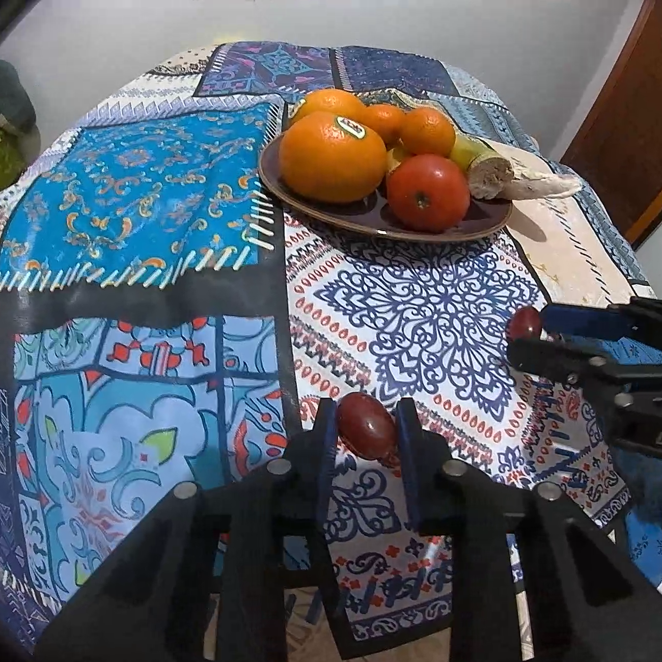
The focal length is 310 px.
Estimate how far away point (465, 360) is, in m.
0.15
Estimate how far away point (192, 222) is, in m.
0.16
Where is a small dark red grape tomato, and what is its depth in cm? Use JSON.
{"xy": [366, 426], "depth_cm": 11.1}
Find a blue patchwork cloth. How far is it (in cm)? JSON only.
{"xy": [128, 203], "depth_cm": 15.1}
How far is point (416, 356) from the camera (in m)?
0.15
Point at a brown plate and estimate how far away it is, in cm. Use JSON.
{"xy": [316, 208], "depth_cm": 17.4}
